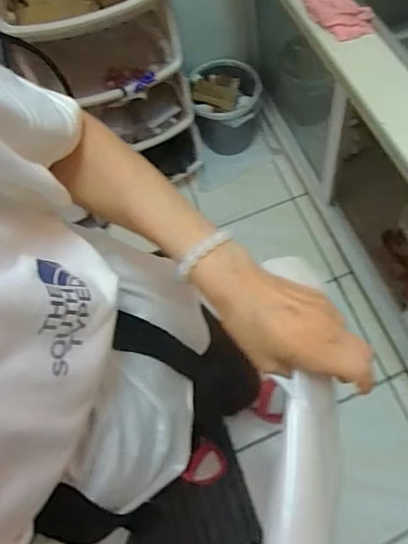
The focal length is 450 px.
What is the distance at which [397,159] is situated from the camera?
63.1cm

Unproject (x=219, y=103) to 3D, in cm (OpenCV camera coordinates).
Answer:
(5.7, -56.7, 141.3)

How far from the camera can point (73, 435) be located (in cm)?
33.2

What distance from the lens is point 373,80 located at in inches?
27.65

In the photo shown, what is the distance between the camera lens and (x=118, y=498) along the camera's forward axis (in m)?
0.434

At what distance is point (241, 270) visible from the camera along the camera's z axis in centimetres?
36.0

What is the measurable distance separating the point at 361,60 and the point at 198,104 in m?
0.773

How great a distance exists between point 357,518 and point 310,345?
1.046 metres

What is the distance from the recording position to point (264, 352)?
0.354 meters

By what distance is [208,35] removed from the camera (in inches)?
58.53

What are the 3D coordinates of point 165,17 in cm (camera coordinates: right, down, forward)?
(-8.7, -58.8, 95.6)

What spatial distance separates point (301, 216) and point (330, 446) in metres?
1.103

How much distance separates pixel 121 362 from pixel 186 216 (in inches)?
5.54

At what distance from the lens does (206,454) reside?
3.973 feet

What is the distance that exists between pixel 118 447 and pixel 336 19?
2.395 ft

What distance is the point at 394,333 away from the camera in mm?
1198

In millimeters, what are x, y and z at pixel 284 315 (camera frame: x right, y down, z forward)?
(64, 29, 347)
